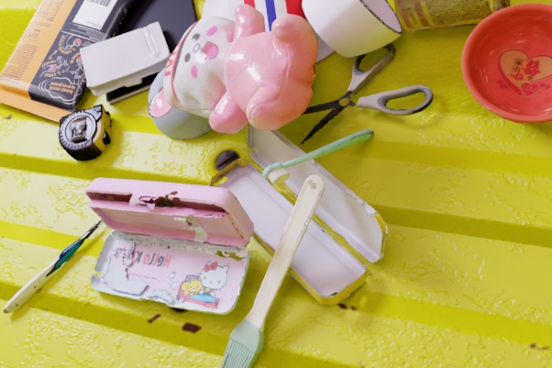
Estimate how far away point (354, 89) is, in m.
0.928
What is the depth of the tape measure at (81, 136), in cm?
106.2
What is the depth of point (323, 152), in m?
0.846
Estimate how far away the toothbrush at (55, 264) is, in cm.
99.2
